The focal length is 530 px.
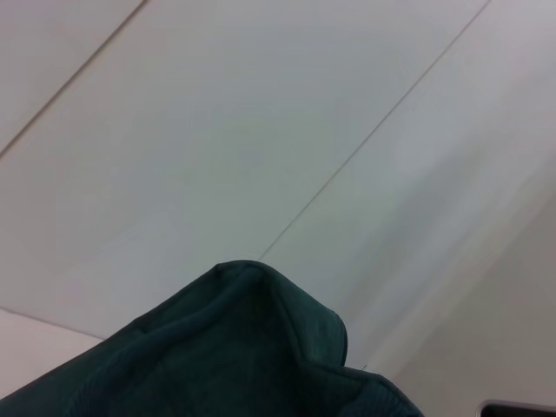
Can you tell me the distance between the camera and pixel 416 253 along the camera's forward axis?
108.3 cm

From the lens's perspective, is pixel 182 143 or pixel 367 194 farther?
pixel 367 194

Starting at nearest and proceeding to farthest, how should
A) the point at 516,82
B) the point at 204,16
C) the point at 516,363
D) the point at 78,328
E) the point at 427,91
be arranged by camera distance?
the point at 204,16 < the point at 78,328 < the point at 427,91 < the point at 516,82 < the point at 516,363

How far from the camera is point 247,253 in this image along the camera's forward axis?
675 millimetres

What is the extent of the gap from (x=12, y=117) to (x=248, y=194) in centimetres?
27.8

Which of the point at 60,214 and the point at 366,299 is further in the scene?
the point at 366,299

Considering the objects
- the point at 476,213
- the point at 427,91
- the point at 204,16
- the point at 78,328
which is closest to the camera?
the point at 204,16

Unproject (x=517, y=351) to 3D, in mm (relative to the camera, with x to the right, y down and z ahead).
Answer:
(708, 408, 1547)

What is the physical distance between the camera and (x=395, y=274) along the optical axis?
1.07m

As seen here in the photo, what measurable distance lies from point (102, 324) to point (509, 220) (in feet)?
3.81

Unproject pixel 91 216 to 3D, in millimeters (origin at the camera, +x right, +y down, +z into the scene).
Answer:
(-164, 5, 482)

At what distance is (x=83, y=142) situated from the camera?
0.43 meters

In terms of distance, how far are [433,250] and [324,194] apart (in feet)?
1.71

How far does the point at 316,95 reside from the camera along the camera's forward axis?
1.926 feet

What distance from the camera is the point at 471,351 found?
1578mm

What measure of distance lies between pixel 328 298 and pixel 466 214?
0.41 metres

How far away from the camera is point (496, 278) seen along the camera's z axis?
1.62m

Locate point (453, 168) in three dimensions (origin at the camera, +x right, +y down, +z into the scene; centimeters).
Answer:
(32.4, -7.6, 95.2)

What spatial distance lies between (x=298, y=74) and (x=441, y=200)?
1.823 ft

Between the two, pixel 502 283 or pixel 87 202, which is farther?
pixel 502 283

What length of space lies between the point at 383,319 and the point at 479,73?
1.955 feet

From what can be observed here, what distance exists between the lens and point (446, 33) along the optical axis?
0.68 meters

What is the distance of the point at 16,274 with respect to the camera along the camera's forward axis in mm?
466
